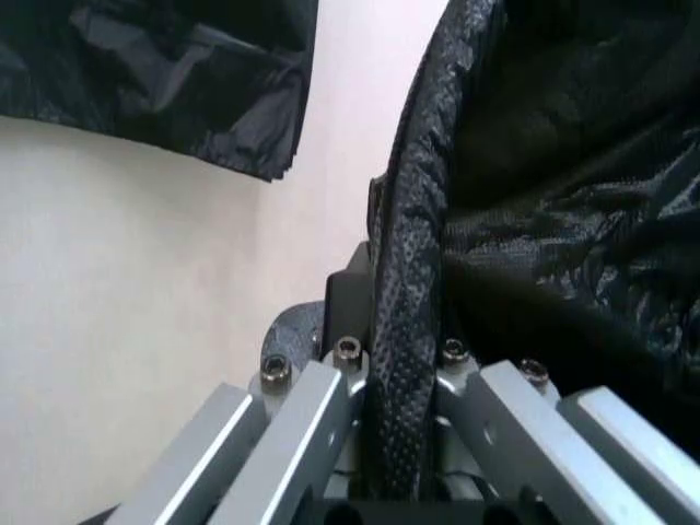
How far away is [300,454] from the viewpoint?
6.6 cm

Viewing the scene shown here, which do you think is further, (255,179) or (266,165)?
(255,179)

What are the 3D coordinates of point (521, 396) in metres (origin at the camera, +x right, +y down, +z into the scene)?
(0.036, 0.020, 0.074)

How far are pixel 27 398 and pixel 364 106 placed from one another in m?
0.474

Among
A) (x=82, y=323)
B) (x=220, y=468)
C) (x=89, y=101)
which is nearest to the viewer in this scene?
(x=220, y=468)

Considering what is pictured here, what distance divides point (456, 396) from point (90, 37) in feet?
1.131

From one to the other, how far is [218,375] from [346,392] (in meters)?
0.453

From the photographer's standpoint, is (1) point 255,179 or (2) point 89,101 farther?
(1) point 255,179

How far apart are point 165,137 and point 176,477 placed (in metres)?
0.320

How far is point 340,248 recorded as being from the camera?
582 mm

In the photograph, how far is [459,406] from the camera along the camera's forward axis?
8.7 cm

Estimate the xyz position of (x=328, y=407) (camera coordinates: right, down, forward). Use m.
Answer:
(-0.004, 0.023, 0.077)

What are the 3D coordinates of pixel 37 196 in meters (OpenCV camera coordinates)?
(-0.270, -0.045, 0.306)

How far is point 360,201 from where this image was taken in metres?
0.581

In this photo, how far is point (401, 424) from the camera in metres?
0.088

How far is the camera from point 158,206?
378mm

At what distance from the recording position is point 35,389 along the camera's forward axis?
13.51 inches

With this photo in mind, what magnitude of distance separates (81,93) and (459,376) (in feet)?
1.141

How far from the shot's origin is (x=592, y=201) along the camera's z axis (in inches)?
6.15

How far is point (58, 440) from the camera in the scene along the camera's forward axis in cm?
36.9

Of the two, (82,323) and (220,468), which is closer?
(220,468)

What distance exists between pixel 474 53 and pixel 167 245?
0.377 metres

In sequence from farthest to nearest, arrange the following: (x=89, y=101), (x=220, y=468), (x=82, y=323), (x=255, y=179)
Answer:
(x=255, y=179)
(x=82, y=323)
(x=89, y=101)
(x=220, y=468)
